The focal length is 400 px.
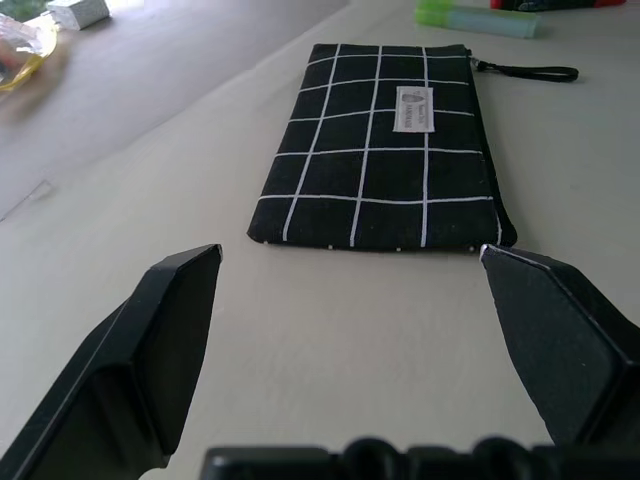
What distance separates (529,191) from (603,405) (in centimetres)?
18.4

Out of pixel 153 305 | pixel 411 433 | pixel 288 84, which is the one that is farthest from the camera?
pixel 288 84

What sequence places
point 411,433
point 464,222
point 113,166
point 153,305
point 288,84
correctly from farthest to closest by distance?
point 288,84 > point 113,166 > point 464,222 > point 411,433 > point 153,305

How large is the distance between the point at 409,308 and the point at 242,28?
38.9 cm

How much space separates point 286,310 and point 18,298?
153mm

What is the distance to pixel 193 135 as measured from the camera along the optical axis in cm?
30.2

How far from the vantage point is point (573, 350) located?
0.067 meters

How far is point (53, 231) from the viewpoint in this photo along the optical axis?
0.817 feet

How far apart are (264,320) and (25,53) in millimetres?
413

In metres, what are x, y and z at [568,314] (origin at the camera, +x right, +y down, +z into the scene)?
(0.044, 0.013, 0.069)

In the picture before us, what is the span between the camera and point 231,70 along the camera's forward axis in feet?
1.206

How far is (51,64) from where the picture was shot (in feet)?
1.406

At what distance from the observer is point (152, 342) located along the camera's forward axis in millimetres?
63

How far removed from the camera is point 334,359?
17.0 centimetres

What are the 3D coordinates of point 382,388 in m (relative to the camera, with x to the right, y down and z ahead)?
(0.025, 0.061, 0.159)

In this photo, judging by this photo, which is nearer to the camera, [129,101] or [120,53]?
[129,101]

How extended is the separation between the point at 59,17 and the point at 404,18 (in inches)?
16.76

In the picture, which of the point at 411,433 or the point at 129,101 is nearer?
the point at 411,433

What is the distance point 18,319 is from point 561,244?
28.4cm

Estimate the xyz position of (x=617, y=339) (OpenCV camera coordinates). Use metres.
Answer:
(0.047, 0.016, 0.061)

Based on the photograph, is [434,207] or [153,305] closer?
[153,305]

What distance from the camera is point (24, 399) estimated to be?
17.4 cm

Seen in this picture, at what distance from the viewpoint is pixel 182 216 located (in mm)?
244
